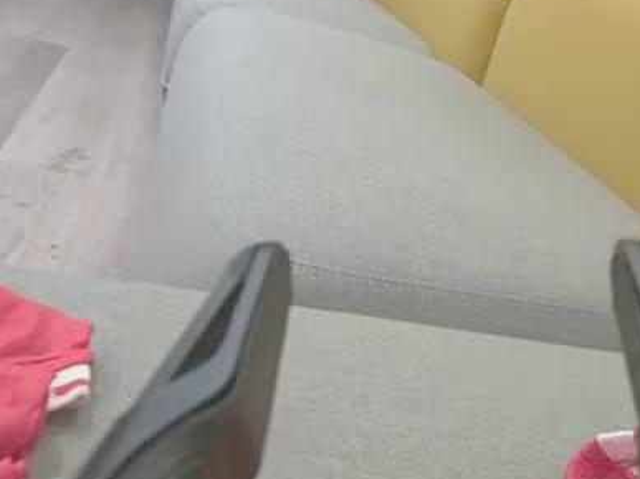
the point at x=520, y=90 to the point at x=10, y=321 depth separation (cm) = 116
nearer the camera, the point at x=4, y=405 or the point at x=566, y=273 = point at x=4, y=405
distance camera to the point at x=472, y=374 (cm) = 43
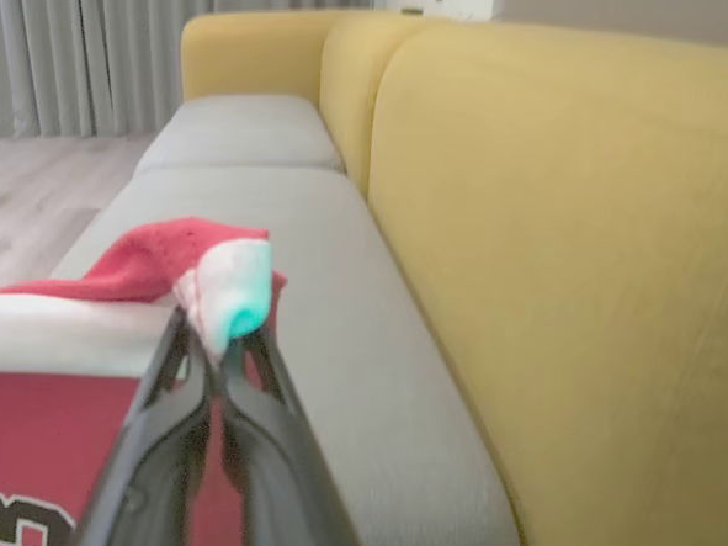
the point at x=340, y=125 to the point at x=410, y=253 depth separation (cm) = 73
nearer the camera, the point at x=306, y=344 or the point at x=611, y=199 = point at x=611, y=199
distance camera to the point at x=450, y=27 (cm) = 125
